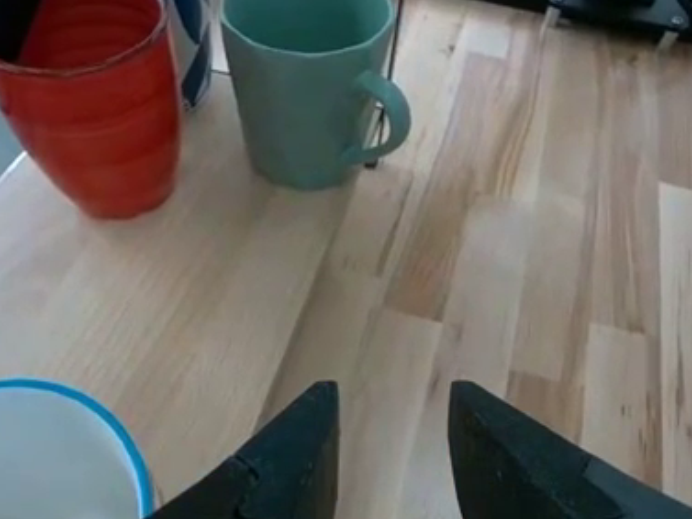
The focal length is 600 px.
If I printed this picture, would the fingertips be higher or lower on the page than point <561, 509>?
The fingertips are higher in the picture.
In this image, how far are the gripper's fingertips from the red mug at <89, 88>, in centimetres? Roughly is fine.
The fingertips are 22 centimetres from the red mug at <89, 88>.
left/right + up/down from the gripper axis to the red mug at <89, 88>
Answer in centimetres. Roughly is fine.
In the tool frame, pointing the fingers straight at the red mug at <89, 88> calls for a shift of 12 centimetres to the left and 6 centimetres up.
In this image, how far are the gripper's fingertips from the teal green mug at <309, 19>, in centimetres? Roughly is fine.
The fingertips are 29 centimetres from the teal green mug at <309, 19>.
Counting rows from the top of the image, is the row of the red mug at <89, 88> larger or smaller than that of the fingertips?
The row number is smaller for the red mug at <89, 88>.
